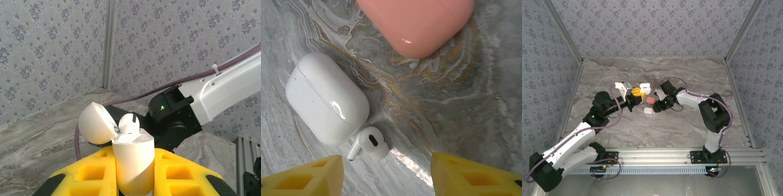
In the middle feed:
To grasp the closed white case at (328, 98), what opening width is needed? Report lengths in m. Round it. approximately 0.06 m
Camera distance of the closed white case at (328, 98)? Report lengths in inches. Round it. approximately 4 in
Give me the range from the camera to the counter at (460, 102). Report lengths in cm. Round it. approximately 10 cm
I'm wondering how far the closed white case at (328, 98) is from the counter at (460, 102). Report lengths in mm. approximately 75 mm
